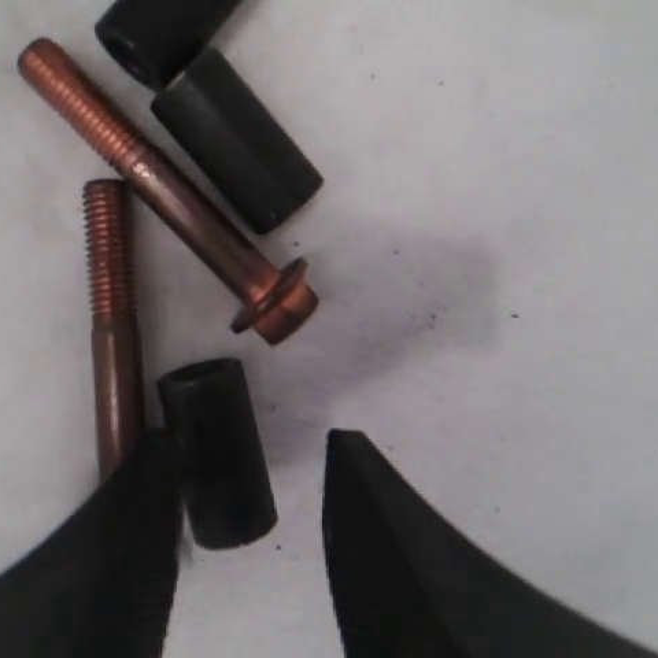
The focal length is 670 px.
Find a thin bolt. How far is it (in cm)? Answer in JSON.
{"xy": [108, 315], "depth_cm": 12.9}
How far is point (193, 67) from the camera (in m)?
0.124
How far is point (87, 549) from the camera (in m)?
0.078
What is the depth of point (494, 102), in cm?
16.1
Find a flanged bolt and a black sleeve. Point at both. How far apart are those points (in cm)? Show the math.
Flanged bolt: pixel (159, 180), depth ≈ 12.9 cm
Black sleeve: pixel (218, 470), depth ≈ 12.3 cm
Offset in the image plane ≈ 5.5 cm
Depth offset = 12.9 − 12.3 = 0.6 cm
Straight-line distance = √(offset in the image plane² + depth offset²) = √(5.5² + 0.6²) = 5.5 cm
